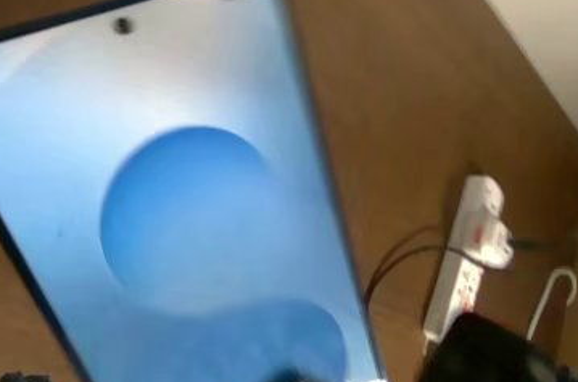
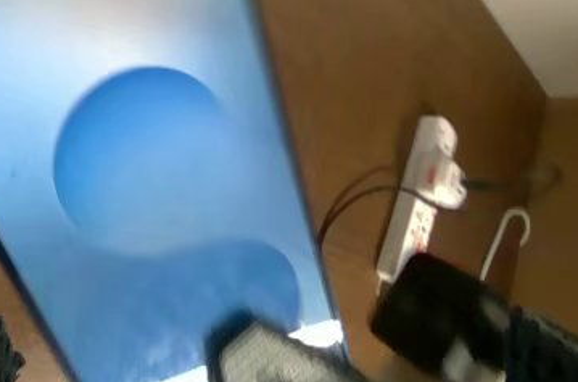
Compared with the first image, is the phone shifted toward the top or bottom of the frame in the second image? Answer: Top
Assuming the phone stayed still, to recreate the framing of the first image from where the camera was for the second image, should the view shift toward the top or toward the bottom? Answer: Toward the top
